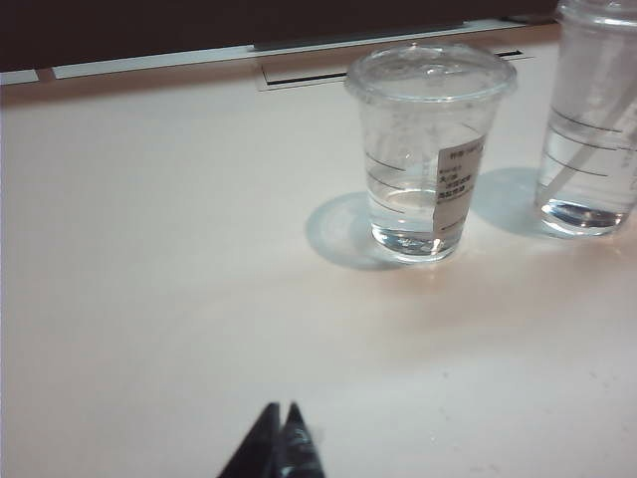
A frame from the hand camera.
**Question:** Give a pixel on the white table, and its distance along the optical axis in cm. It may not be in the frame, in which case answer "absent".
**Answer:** (150, 300), 29.8 centimetres

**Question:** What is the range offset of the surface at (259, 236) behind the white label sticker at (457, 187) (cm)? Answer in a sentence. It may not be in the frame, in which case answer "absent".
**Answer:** Along the optical axis, the surface at (259, 236) is offset behind the white label sticker at (457, 187) by 7.6 centimetres.

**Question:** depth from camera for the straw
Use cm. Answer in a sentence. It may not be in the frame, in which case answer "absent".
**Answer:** The range from the camera to the straw is 28.2 centimetres.

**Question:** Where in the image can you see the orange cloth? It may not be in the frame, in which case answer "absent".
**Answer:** absent

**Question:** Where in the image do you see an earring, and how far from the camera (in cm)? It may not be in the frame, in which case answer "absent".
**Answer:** absent

